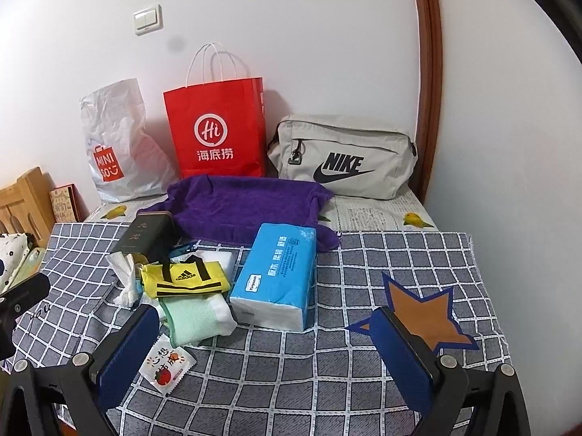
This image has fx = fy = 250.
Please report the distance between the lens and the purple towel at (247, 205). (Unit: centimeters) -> 54.9 centimeters
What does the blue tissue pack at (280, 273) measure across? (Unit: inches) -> 3.7 inches
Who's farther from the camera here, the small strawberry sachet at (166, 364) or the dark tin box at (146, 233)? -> the dark tin box
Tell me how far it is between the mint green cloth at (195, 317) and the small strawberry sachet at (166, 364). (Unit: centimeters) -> 7.8 centimeters
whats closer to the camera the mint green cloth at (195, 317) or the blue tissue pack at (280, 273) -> the mint green cloth
